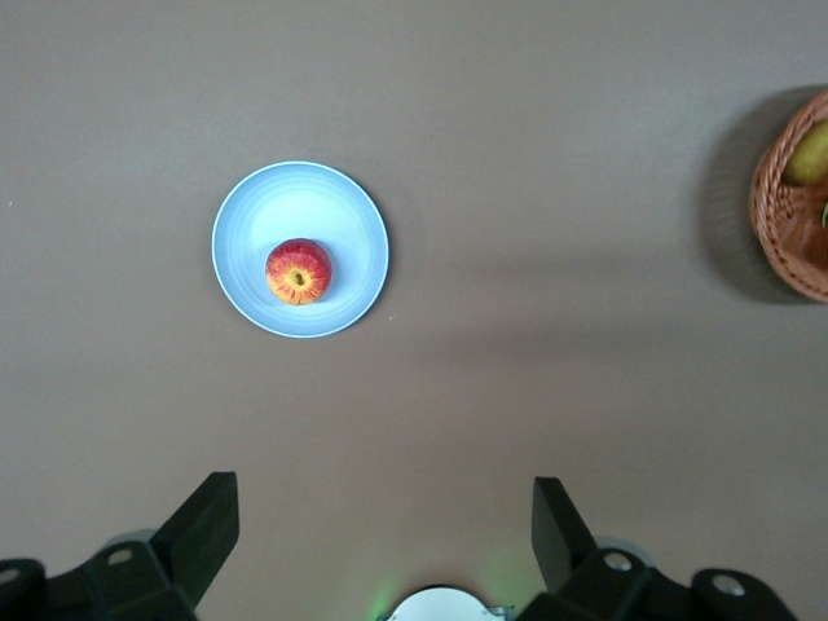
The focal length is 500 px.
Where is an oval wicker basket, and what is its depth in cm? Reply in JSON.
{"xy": [785, 212], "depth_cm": 57.4}
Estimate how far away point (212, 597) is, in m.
0.697
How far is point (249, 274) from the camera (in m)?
0.586
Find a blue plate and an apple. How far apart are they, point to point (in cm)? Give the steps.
Blue plate: pixel (289, 199), depth ≈ 57.0 cm
Apple: pixel (298, 268), depth ≈ 53.0 cm
Offset across the image ≈ 8.4 cm
Depth offset = 57.0 - 53.0 = 4.0 cm
Total distance = √(offset across the image² + depth offset²) = √(8.4² + 4.0²) = 9.3 cm
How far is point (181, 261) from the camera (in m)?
0.589
